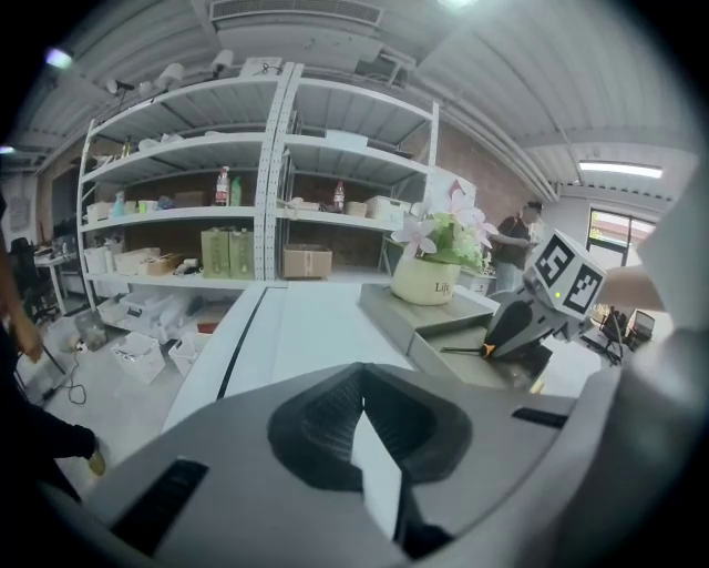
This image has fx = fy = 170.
[request] What's the 3D distance the spot at column 369, row 138 to the spot at column 275, row 150? Give it in cm. Number only.
[reply] 103.1
[request] What's the 3D distance the spot at column 433, row 189 to the spot at column 420, row 369? Give it in cm. Number only.
[reply] 127.2
[request] What's the 3D distance the spot at column 340, row 233 to the spot at column 437, row 288? Give it in cm. Number only.
[reply] 143.4
